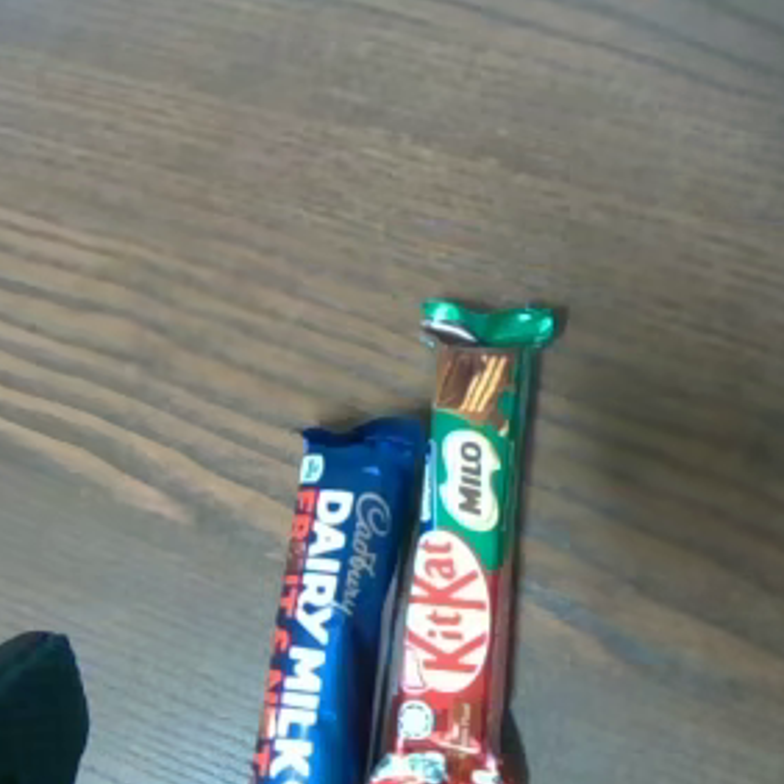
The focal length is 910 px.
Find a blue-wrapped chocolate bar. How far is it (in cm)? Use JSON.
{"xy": [360, 462], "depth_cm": 25.1}
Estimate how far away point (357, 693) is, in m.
0.233
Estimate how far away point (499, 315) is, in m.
0.267
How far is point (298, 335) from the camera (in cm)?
28.8
